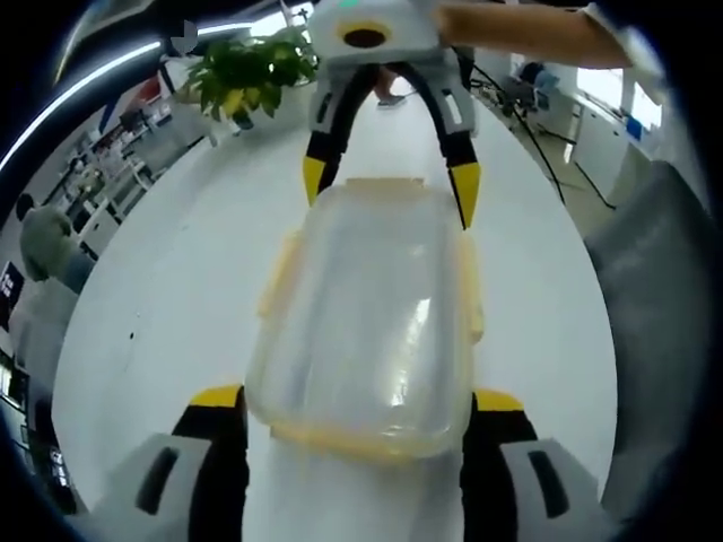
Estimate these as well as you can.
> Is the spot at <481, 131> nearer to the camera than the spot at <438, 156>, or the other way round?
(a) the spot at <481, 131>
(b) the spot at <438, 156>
b
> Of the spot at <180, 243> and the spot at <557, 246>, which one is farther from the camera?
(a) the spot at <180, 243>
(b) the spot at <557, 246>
a
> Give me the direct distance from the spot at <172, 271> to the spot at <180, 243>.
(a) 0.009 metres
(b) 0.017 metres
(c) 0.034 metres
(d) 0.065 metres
d
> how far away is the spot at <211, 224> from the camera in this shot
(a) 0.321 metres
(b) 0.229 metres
a
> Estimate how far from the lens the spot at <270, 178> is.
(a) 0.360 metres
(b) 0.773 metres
a
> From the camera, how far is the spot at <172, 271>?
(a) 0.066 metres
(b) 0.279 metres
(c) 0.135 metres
b
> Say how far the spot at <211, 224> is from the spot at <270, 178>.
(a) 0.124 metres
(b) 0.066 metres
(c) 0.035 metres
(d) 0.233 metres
a
